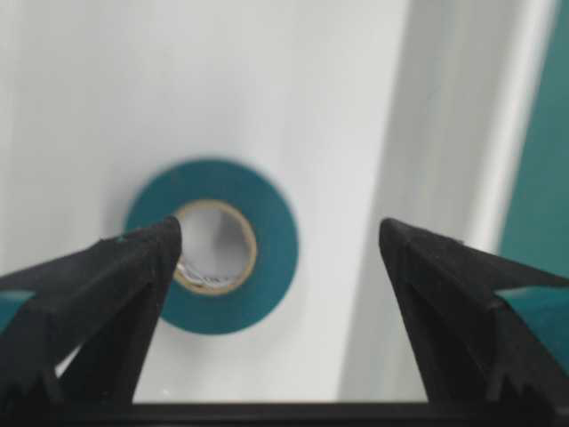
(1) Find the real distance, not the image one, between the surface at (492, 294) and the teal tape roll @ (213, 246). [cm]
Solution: ~15.5 centimetres
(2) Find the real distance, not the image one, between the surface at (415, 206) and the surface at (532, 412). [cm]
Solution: ~15.3 centimetres
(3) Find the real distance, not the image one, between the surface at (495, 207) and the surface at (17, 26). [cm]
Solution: ~20.7 centimetres
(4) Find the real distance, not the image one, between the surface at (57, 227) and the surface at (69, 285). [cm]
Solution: ~15.6 centimetres
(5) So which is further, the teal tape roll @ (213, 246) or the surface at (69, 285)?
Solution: the teal tape roll @ (213, 246)
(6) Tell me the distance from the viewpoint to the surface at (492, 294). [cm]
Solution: ~10.1 centimetres
